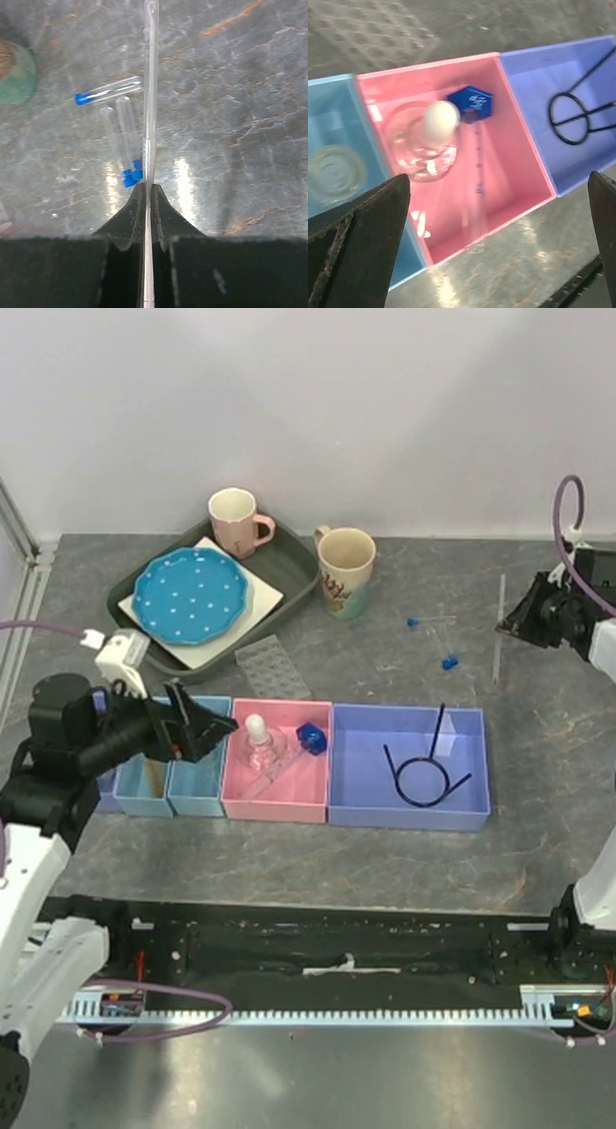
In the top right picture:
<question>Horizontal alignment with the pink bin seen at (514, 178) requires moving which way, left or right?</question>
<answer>Right</answer>
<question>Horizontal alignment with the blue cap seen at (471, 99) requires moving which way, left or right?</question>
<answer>Left</answer>
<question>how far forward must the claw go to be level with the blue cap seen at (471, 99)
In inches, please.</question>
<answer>Roughly 6.8 in</answer>
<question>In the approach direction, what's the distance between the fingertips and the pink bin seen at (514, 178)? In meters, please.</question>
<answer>Roughly 0.128 m</answer>
